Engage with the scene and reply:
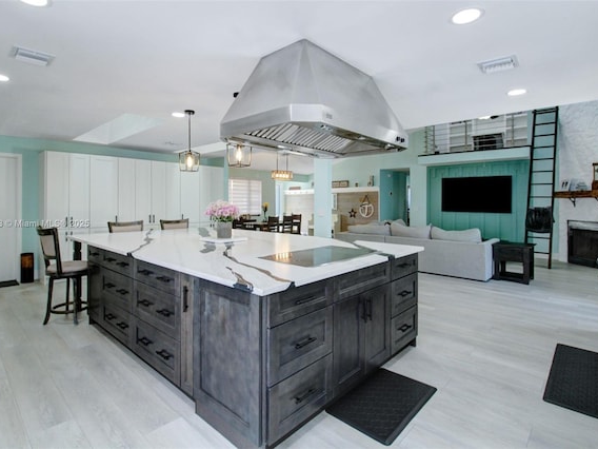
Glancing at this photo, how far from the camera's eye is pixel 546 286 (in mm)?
5257

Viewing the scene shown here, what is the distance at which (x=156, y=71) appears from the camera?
2813 mm

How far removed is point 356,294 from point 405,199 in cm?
1007

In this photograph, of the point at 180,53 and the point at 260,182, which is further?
the point at 260,182

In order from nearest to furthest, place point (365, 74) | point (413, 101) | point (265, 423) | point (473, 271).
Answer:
point (265, 423), point (365, 74), point (413, 101), point (473, 271)

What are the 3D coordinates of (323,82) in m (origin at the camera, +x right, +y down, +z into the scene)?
(0.17, -0.97, 2.29)

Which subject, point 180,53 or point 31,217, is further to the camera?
point 31,217

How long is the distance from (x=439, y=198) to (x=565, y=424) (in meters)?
7.83

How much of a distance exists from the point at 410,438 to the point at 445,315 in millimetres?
2286

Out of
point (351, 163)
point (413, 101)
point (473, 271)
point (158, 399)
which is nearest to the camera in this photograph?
point (158, 399)

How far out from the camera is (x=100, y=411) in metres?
2.04

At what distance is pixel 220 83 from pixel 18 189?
15.0 feet

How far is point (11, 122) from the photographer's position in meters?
4.47

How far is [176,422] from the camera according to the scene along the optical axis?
1963 millimetres

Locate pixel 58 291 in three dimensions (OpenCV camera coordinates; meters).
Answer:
(-3.55, 0.98, 4.84)

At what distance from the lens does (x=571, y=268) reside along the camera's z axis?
6655 millimetres

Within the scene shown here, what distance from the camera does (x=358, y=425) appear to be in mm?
1955

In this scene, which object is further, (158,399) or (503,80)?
(503,80)

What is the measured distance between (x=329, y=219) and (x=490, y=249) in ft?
8.84

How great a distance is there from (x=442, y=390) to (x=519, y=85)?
2.87 metres

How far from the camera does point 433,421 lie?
2009 mm

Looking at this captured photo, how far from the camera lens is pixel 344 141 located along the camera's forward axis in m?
3.03

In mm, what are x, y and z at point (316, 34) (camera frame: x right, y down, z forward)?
(115, -1274, 2241)
